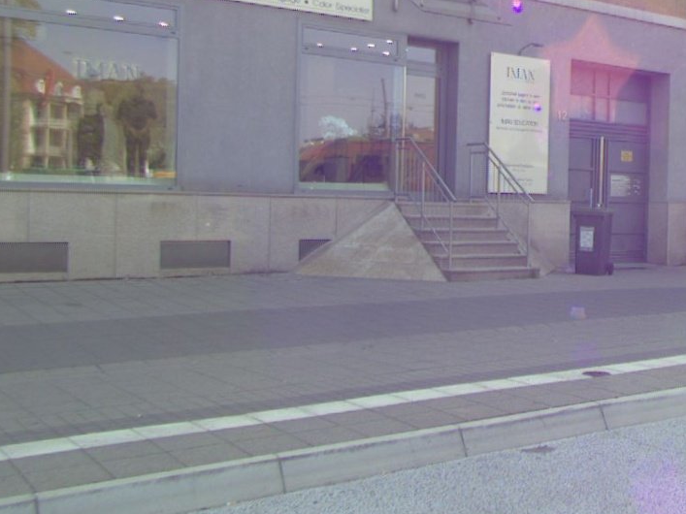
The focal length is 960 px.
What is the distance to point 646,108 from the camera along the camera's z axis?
17.8 m

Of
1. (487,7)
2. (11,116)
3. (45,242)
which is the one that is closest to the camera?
(45,242)

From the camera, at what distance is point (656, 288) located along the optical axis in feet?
40.5

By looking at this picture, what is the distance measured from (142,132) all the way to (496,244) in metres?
6.77

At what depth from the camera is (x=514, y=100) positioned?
15.6 metres

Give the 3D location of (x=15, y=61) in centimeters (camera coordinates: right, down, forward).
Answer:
(-543, -323, 1784)

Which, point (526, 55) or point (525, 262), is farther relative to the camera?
point (526, 55)

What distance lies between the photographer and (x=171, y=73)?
44.6 feet

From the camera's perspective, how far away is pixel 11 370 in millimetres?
7258

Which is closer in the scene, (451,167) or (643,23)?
(451,167)

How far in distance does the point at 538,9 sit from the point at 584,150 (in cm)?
281

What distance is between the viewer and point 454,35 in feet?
49.3

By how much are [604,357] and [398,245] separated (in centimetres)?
693

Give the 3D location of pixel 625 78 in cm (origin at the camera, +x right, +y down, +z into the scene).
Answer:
(529, -326, 1751)

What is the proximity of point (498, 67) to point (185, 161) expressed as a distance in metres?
5.26

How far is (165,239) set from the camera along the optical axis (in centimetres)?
1326

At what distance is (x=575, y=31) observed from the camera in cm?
1623

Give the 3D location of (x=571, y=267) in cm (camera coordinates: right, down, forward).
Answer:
(373, 19, 1555)

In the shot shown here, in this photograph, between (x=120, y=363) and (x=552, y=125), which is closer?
(x=120, y=363)

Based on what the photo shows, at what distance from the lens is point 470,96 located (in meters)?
15.2

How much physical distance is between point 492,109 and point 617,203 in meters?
3.78

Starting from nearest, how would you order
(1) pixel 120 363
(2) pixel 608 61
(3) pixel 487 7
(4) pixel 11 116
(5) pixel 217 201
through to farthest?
1. (1) pixel 120 363
2. (5) pixel 217 201
3. (3) pixel 487 7
4. (2) pixel 608 61
5. (4) pixel 11 116

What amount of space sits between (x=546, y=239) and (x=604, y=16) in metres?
4.03
